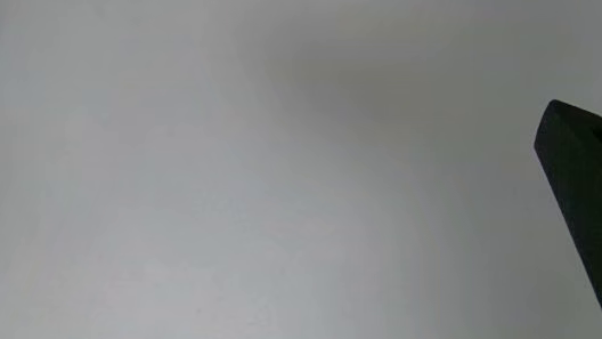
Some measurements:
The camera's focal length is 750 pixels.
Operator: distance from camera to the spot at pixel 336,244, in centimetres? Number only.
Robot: 33.1
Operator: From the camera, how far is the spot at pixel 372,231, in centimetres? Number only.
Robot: 33.1
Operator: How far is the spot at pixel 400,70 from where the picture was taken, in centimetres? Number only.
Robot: 33.2
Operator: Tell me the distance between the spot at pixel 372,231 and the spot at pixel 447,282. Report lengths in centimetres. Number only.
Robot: 3.8
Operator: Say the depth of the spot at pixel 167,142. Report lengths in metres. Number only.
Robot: 0.334
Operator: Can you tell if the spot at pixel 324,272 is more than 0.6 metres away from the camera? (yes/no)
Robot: no
